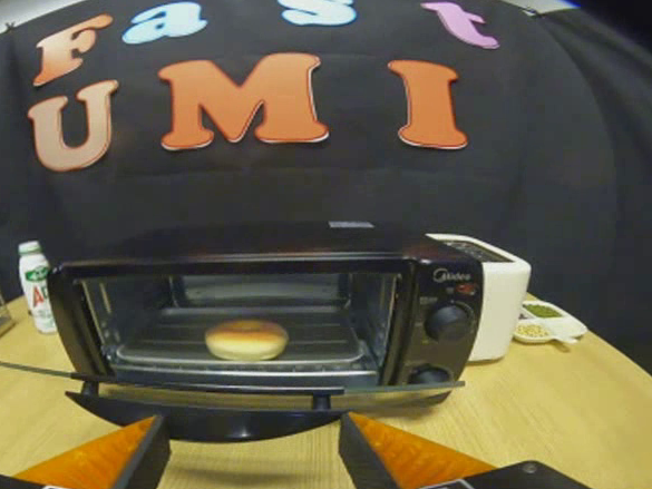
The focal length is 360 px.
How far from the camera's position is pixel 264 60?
0.762m

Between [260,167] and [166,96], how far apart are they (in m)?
0.319

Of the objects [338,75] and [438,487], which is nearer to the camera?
[438,487]

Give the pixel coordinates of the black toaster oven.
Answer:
(270, 311)

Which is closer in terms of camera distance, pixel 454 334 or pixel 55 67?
pixel 454 334

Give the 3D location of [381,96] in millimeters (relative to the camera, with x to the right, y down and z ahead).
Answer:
(148, -406, 800)

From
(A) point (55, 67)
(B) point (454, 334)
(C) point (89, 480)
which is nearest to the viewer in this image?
(C) point (89, 480)

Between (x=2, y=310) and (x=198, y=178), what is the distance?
573mm

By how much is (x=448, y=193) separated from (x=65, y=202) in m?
1.018

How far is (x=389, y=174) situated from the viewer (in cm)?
85.1

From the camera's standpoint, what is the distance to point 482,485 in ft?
0.231

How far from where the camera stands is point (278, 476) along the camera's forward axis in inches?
9.28

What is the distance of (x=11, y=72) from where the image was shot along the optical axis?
27.11 inches

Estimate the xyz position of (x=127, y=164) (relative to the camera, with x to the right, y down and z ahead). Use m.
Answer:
(-0.487, -0.254, 0.812)

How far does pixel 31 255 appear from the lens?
0.480 meters

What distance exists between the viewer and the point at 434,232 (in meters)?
0.892

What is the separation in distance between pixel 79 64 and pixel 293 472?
3.733 ft

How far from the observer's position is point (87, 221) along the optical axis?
84.4 centimetres
